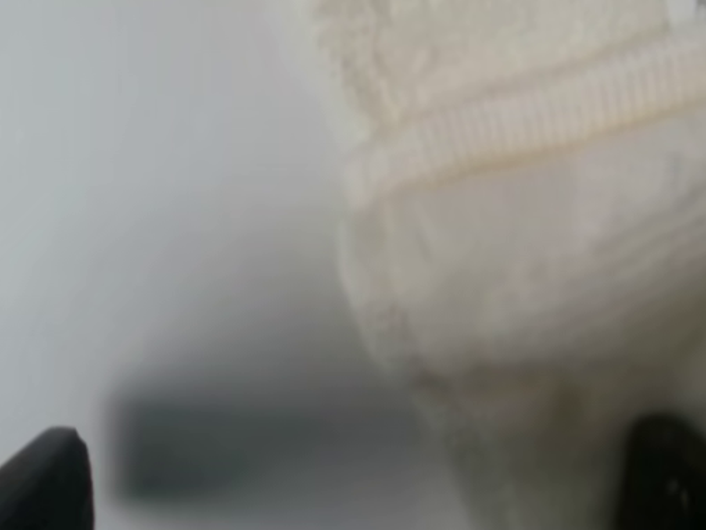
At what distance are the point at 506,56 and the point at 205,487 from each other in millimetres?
72

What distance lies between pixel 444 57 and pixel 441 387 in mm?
43

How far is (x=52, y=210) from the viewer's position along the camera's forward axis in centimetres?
10.8

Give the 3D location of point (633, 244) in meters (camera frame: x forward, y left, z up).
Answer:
(0.102, -0.033, 0.002)

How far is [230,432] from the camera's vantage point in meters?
0.119

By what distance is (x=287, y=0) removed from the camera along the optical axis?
9.8 centimetres

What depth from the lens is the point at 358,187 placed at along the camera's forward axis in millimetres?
106

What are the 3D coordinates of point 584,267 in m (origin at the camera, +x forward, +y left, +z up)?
(0.104, -0.028, 0.000)

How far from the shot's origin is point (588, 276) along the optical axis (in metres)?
0.104

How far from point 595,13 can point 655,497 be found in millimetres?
58

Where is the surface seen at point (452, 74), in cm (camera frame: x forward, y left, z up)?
(10.2, -1.2, 2.3)

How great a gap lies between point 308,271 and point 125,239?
0.079ft

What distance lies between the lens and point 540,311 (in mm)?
106

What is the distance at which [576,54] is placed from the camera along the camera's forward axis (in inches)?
3.96

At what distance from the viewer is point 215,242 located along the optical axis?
0.109 meters

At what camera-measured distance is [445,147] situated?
10.4cm

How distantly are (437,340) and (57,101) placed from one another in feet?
0.185

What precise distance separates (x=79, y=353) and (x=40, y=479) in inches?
1.02
